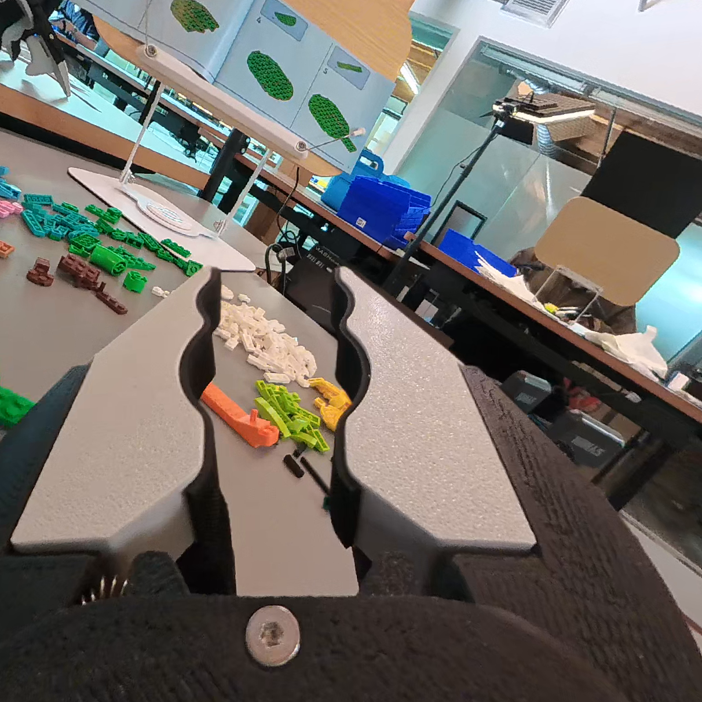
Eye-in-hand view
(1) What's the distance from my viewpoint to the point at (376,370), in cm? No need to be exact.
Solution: 10 cm
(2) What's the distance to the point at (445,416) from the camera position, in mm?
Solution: 87 mm
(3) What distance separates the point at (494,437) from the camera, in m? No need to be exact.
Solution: 0.08 m
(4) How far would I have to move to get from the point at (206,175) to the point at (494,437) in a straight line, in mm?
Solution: 856 mm
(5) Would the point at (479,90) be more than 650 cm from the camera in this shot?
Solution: no
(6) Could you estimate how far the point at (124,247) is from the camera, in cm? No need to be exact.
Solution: 41 cm
